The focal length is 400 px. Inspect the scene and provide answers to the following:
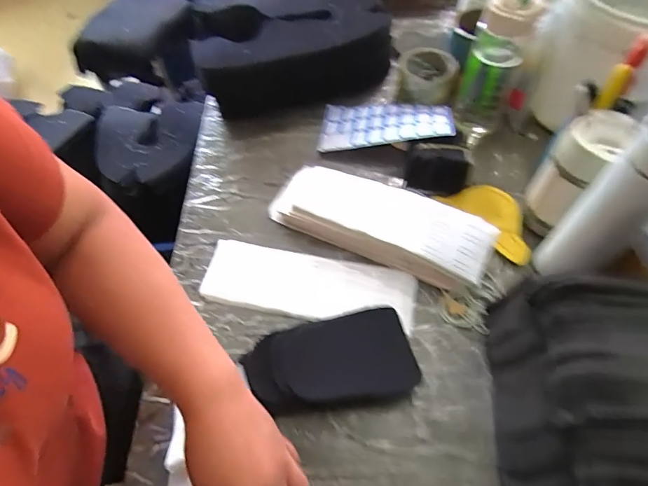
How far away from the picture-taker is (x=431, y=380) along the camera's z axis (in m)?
0.446

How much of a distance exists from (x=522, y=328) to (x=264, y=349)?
0.261 m

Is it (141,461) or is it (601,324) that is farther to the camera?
(141,461)

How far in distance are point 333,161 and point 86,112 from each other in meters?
0.562

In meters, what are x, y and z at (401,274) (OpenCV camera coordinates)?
(0.099, 0.041, 0.513)

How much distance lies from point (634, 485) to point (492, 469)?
17.1 centimetres

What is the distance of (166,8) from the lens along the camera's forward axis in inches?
48.23

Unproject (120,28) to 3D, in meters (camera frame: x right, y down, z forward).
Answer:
(-0.594, -0.625, 1.162)

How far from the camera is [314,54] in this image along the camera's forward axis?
619mm

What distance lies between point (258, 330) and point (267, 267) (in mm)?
88

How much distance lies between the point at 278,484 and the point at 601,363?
266mm

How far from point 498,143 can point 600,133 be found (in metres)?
0.225

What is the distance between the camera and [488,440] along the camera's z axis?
0.410m

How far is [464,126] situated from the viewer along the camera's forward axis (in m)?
0.665

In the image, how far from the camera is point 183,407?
1.087 feet

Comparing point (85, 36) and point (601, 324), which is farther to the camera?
point (85, 36)

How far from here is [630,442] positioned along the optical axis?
260mm

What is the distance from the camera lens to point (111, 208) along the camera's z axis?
35.4 centimetres

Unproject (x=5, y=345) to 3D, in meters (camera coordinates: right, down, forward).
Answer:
(-0.173, 0.056, 0.218)

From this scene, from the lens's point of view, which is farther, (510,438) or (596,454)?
(510,438)

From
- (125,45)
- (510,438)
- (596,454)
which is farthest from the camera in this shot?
(125,45)

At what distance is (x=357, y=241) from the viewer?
0.521 metres

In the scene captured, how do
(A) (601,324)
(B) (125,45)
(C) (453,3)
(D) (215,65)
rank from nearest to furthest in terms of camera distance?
(A) (601,324) → (D) (215,65) → (C) (453,3) → (B) (125,45)
